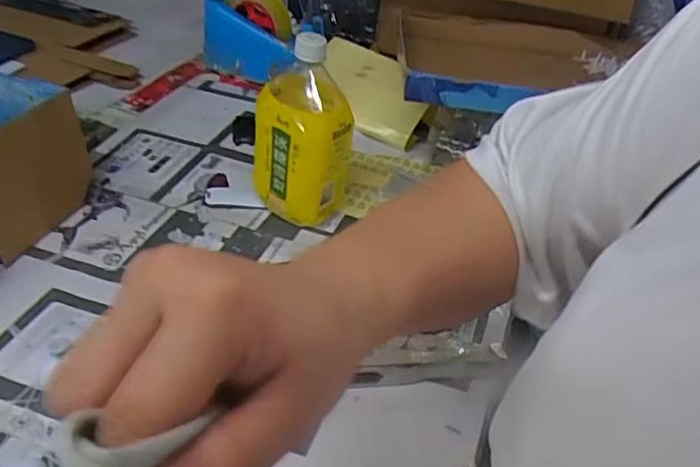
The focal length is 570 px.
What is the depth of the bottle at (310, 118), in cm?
61.4
